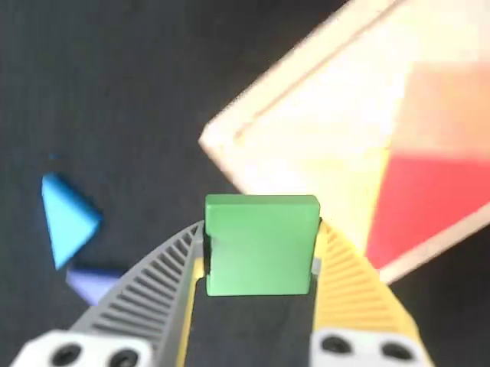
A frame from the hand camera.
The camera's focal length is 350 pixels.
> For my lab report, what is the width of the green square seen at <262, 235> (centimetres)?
About 3.5 centimetres across.
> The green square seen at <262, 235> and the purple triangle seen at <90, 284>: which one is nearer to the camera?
The green square, it seems.
